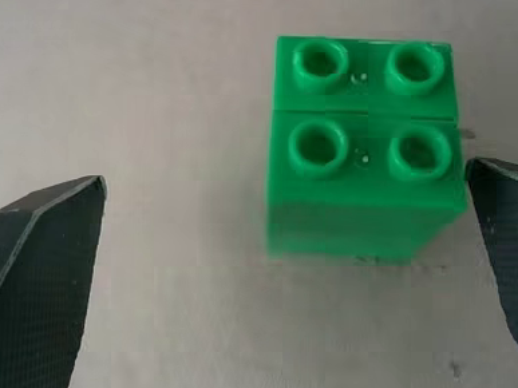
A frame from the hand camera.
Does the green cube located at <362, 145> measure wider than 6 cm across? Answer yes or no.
No
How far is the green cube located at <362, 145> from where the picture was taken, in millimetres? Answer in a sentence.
The green cube located at <362, 145> lies at roughly 87 mm from the camera.
